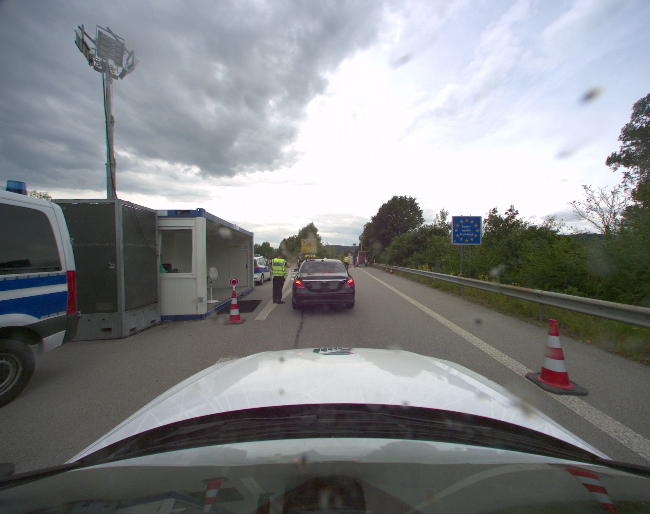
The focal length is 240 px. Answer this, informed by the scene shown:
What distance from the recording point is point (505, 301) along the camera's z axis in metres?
7.26

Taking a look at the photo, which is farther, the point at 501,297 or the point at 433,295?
the point at 433,295

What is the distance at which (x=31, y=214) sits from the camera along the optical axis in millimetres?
3152

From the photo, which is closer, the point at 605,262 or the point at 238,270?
the point at 605,262

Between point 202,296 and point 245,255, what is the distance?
6.16 metres

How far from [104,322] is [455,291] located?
37.0ft

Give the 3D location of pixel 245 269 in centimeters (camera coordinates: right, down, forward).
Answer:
(-421, 68, 1217)

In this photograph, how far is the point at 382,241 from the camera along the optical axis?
146ft

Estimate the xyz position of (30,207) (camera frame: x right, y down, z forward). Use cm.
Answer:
(-356, -56, 290)

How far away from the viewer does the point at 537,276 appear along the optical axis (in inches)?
324

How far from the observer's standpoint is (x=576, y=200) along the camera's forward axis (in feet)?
31.2

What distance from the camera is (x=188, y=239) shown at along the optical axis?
10.2m

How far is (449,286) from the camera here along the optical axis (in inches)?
434

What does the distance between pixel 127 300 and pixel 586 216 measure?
48.9ft

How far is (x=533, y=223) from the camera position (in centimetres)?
1391

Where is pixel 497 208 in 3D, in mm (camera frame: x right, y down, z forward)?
(9298, -2582, 13431)

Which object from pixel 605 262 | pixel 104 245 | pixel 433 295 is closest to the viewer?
pixel 104 245

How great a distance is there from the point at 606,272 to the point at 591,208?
12.9 ft

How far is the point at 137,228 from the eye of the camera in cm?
524

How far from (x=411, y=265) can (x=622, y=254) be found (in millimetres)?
14190

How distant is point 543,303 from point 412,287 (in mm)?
6694

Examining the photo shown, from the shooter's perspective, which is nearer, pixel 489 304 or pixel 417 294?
pixel 489 304

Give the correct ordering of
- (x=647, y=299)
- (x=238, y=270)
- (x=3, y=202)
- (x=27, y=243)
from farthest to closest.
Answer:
(x=238, y=270) > (x=647, y=299) > (x=27, y=243) > (x=3, y=202)
